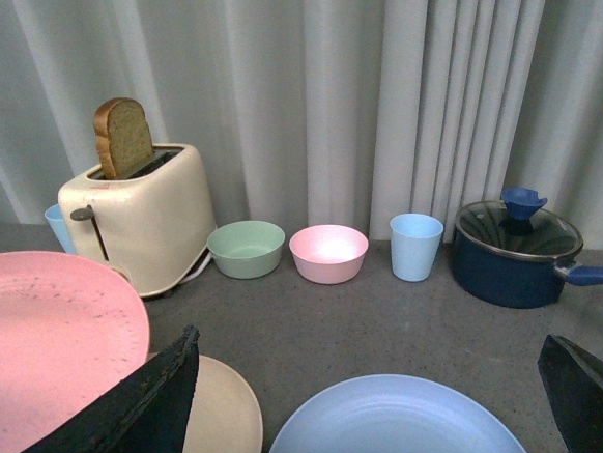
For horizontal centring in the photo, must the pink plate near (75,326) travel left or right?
Right
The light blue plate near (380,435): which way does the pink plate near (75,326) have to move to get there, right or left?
Right
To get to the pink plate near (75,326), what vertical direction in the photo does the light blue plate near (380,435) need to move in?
Up
